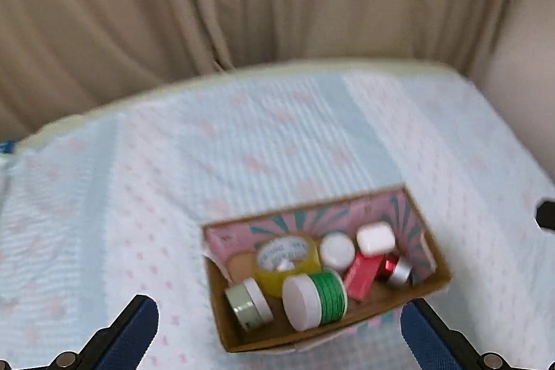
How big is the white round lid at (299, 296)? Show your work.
Actual size: about 6.5 cm
Edge pixels: (294, 275), (308, 329)
Apparent size = sqrt((308 - 294)^2 + (329 - 275)^2) = 56 px
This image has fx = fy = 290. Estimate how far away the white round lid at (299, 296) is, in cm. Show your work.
Depth = focal length * actual size / apparent size = 290 * 6.5 / 56 = 33.7 cm
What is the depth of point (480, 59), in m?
0.748
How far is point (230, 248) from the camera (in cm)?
43.0
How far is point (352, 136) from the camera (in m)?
0.599
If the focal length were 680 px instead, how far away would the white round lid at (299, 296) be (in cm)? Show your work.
Depth = focal length * actual size / apparent size = 680 * 6.5 / 56 = 78.9 cm
